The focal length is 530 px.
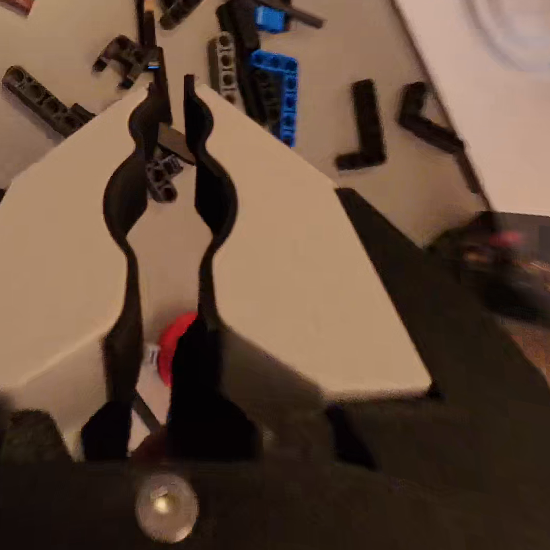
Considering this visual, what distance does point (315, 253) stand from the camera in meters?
0.087

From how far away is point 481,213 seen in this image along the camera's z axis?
0.922ft

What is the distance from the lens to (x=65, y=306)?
2.84 inches

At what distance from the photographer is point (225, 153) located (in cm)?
10.1

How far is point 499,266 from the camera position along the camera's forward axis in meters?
0.242

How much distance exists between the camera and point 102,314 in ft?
0.236

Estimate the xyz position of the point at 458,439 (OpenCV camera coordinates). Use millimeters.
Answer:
(19, 16, 70)

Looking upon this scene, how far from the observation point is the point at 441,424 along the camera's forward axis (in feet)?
0.233

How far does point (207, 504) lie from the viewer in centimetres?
5.7

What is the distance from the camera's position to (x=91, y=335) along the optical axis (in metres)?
0.070
